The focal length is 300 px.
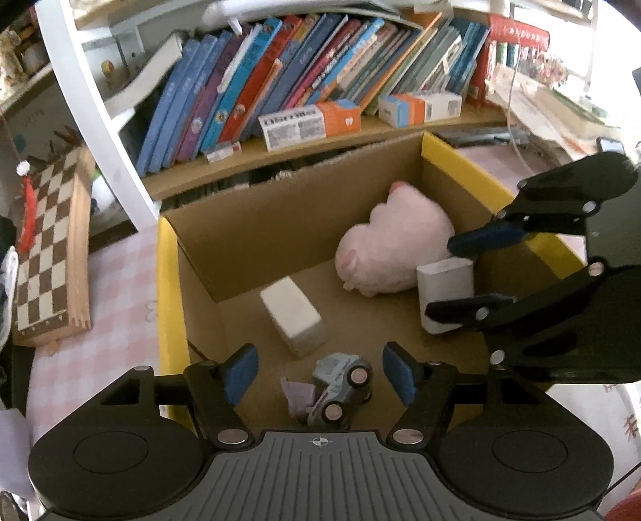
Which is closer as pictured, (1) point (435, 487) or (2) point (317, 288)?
(1) point (435, 487)

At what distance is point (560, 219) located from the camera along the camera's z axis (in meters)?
0.12

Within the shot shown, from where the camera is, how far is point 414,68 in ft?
1.31

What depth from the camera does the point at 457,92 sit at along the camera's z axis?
1.465 ft

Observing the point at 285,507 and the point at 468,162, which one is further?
the point at 468,162

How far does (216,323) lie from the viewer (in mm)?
252

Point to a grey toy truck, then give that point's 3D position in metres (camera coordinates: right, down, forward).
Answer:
(336, 387), at (0.009, 0.070, 0.181)

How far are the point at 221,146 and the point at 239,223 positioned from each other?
0.25m

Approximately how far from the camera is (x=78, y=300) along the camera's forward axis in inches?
10.73

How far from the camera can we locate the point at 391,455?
5.3 centimetres

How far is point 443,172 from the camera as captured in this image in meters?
0.23

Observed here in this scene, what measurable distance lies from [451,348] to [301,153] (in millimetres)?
330

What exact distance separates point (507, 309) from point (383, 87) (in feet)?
1.45

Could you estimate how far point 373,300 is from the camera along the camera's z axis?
0.27m

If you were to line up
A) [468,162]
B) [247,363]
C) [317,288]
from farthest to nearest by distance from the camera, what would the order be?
[317,288], [468,162], [247,363]

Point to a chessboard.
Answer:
[44,249]

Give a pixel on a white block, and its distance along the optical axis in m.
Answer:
(293, 317), 0.224 m

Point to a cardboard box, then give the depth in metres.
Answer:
(257, 237), 0.248 metres

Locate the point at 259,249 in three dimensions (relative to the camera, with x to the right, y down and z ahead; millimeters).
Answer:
(-54, -24, 259)

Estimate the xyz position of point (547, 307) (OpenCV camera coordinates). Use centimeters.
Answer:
(9.7, 1.3, 10.1)

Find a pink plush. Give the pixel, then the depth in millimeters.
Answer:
(394, 253), 233 millimeters

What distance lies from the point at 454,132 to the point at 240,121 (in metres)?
0.36

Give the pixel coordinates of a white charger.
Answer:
[444, 293]
